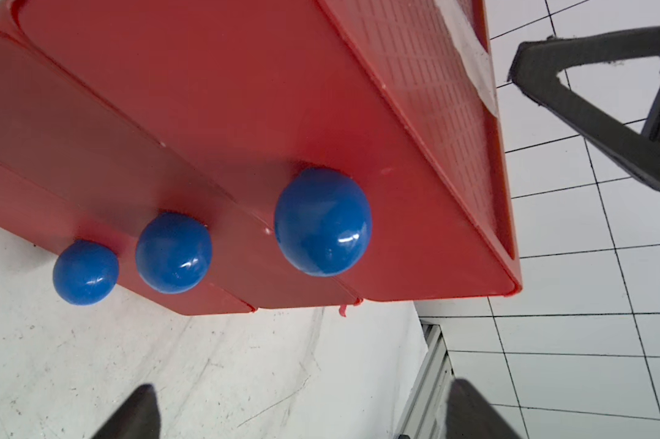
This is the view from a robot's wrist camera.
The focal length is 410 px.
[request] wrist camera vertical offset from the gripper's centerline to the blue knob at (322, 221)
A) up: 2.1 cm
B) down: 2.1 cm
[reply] A)
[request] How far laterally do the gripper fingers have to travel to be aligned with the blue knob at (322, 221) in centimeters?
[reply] Right: 1.0 cm
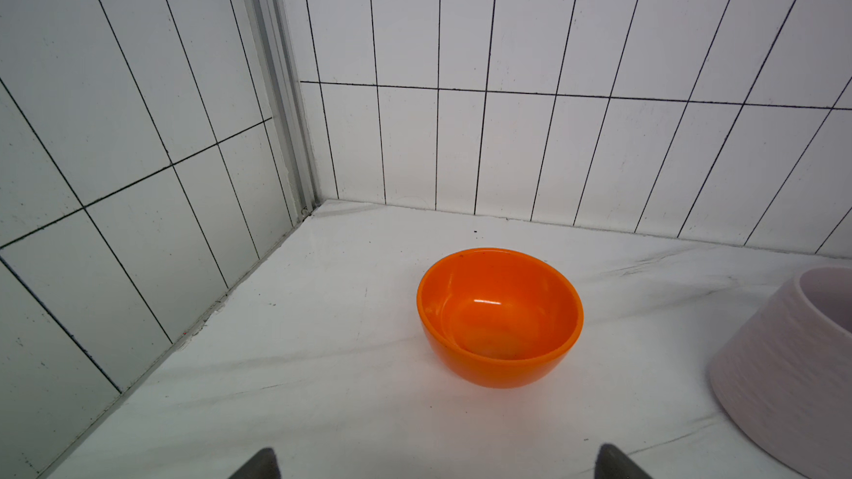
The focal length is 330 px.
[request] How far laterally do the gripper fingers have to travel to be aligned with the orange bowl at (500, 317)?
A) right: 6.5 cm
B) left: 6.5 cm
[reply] A)
